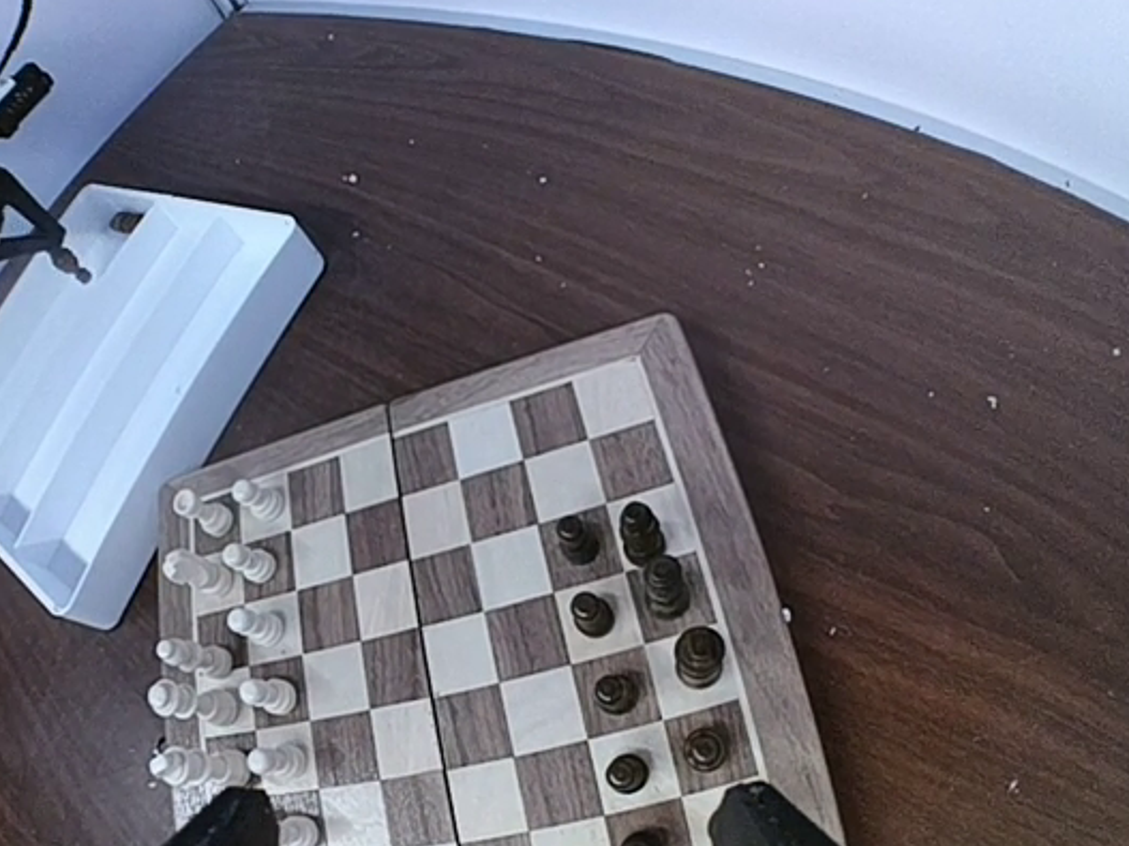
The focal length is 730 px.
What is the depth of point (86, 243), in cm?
53.6
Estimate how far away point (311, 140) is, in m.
0.509
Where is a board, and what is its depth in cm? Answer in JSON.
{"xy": [446, 720], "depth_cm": 27.9}
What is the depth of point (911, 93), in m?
0.363
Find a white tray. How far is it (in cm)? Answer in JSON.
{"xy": [142, 350], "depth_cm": 43.3}
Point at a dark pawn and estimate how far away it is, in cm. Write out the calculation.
Position in the image: (575, 538)
Endpoints: (565, 516), (588, 562)
Size in the image = √((588 - 565)² + (562 - 516)²) = 51 px
Actual size ≈ 2.1 cm
Depth = focal length × actual size / size in the image = 730 × 2.1 / 51 = 30.1 cm
